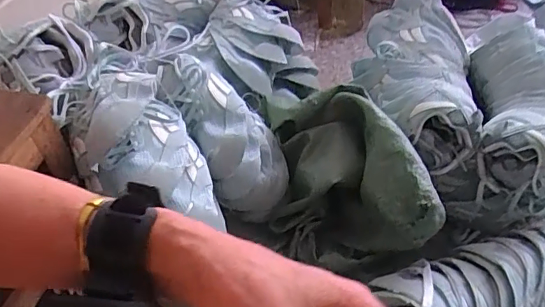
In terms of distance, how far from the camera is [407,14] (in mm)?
996

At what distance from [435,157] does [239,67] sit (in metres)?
0.405

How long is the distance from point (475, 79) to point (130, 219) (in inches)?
31.85

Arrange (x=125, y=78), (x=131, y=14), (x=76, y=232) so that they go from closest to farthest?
1. (x=76, y=232)
2. (x=125, y=78)
3. (x=131, y=14)

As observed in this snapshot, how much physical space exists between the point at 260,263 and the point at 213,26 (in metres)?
0.856

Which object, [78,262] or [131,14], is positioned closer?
[78,262]

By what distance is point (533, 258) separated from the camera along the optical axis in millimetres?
739

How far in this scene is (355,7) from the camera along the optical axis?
1.461m

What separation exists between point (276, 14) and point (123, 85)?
1.970 ft

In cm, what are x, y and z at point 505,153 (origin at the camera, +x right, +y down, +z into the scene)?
(35.7, 0.0, 75.9)

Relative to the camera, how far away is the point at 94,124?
644 mm

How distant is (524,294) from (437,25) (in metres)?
0.494

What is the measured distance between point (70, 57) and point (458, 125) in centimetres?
59.8

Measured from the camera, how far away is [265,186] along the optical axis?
0.828m

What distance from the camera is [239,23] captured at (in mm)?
1053

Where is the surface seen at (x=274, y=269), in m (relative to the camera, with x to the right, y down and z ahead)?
(0.001, 0.061, 0.259)

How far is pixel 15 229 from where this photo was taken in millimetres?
283

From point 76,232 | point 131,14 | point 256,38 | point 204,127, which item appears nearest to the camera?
point 76,232

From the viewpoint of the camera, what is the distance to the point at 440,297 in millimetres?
694

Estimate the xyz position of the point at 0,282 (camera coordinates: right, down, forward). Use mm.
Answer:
(-171, 81, 312)

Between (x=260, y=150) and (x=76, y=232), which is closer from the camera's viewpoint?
(x=76, y=232)

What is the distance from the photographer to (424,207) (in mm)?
675
